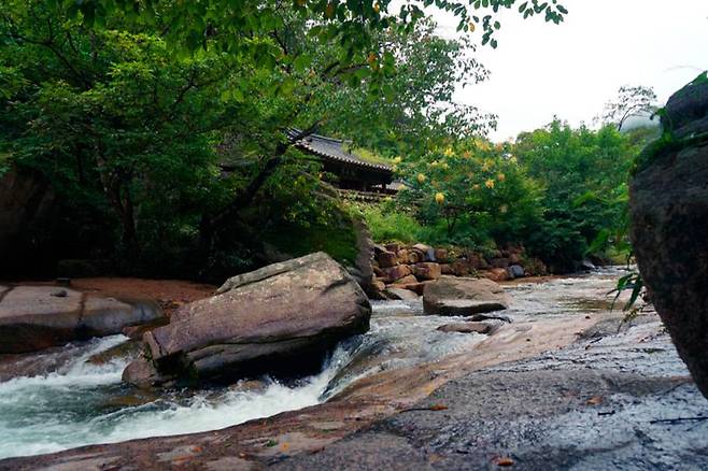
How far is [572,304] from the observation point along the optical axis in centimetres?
984

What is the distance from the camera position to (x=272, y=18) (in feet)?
10.9

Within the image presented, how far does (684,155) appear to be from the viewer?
5.52ft

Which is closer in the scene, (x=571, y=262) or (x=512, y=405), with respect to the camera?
(x=512, y=405)

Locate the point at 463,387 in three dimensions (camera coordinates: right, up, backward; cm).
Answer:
(67, -93, -320)

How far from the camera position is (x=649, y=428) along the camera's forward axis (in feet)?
6.99

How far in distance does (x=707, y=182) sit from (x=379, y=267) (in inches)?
531

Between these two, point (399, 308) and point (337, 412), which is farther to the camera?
point (399, 308)

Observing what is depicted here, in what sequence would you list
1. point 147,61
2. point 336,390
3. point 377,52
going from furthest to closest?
point 147,61, point 336,390, point 377,52

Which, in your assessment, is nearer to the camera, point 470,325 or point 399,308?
point 470,325

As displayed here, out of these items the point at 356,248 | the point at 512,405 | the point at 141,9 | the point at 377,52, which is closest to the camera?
the point at 512,405

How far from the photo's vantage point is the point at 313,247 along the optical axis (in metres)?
12.5

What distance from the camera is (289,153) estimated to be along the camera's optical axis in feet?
36.1

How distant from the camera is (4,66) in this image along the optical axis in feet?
29.2

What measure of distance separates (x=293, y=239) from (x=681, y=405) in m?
10.7

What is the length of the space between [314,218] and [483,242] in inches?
347

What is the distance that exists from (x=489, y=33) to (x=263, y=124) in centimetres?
607

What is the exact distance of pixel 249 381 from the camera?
5480 millimetres

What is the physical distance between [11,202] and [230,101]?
5.30m

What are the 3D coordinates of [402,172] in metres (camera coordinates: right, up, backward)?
(2.08, 2.67, -22.19)

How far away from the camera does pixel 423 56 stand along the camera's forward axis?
10.2 m

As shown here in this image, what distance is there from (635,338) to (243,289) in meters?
4.24

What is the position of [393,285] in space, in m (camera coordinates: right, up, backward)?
(1.02, -1.31, -13.64)
